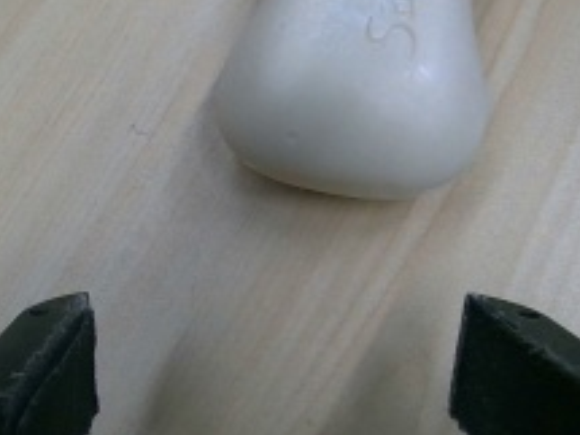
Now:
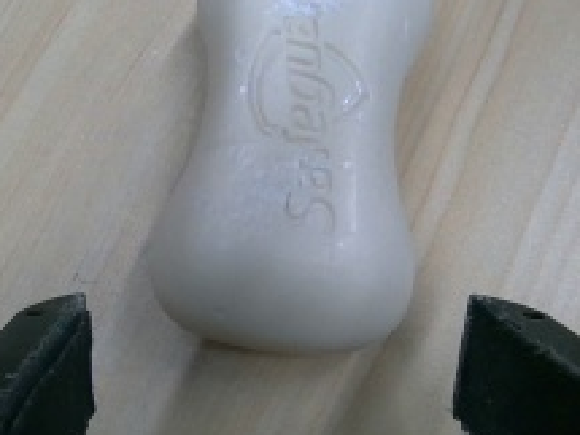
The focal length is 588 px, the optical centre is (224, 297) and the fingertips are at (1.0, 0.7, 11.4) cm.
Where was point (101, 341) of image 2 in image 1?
[155, 191]
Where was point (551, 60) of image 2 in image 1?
out of view
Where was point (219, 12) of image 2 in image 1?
out of view
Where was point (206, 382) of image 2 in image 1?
[262, 229]
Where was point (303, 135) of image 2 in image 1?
out of view
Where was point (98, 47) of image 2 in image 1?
out of view
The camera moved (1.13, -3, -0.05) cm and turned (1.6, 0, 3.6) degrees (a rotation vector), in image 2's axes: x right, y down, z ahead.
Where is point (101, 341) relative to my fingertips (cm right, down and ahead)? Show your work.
In image 1: (155, 191)
Lens distortion: small
Corrected for the turn = (155, 191) rotated by (-1.6, 0, -3.6) degrees = (149, 212)
Parallax in y = 212 - 341 = -129 px
Pixels from centre = 212 - 297 = -85 px
Depth = (focal length * move down - pixels from centre * move ahead) / parallax = (588 * (-3) - (-85) * (-0.05)) / (-129) = (-1764 - 4.25) / (-129) = -1768.25 / (-129) = 13.7 cm
Right of the camera = (x - centre x) * depth / focal length = (101 - 224) * 13.7 / 588 = -2.9 cm
Down from the camera = (y - centre y) * depth / focal length = (341 - 297) * 13.7 / 588 = 1.0 cm
From the fingertips = (right, down, depth) - fingertips = (-2.9, 1.0, 13.7) - (1.0, 0.7, 11.4) = (-3.9, 0.3, 2.3) cm
Between the fingers? no
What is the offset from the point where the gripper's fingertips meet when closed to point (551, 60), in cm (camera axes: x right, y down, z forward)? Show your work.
In image 1: out of view, so can't triangulate
Depth by eye ≈ 14.1 cm
Right of the camera = (x - centre x) * depth / focal length = (551 - 224) * 14.1 / 588 = 7.8 cm
Down from the camera = (y - centre y) * depth / focal length = (60 - 297) * 14.1 / 588 = -5.7 cm
From the fingertips = (right, down, depth) - fingertips = (7.8, -5.7, 14.1) - (1.0, 0.7, 11.4) = (6.8, -6.4, 2.7) cm
Between the fingers? no
